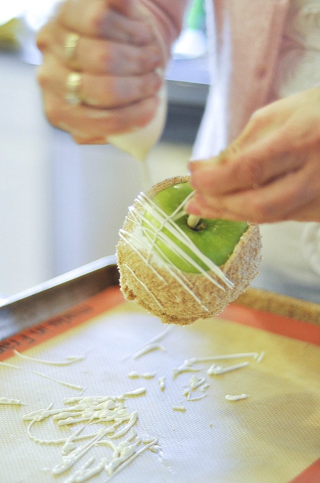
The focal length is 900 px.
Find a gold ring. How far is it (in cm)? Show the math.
Location: (72, 49)
Endpoints: (71, 33), (72, 68)
Apparent size = sqrt((72 - 71)^2 + (68 - 33)^2) = 35 px
Real size ≈ 1.8 cm
Distance = focal length * real size / apparent size = 900 * 1.8 / 35 = 46.3 cm
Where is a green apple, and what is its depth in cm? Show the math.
Location: (199, 237)
Endpoints: (145, 210), (231, 253)
Apparent size = sqrt((231 - 145)^2 + (253 - 210)^2) = 96 px
Real size ≈ 6.0 cm
Distance = focal length * real size / apparent size = 900 * 6.0 / 96 = 56.2 cm
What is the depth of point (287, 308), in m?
0.726
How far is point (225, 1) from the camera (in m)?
0.663
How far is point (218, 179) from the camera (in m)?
0.481
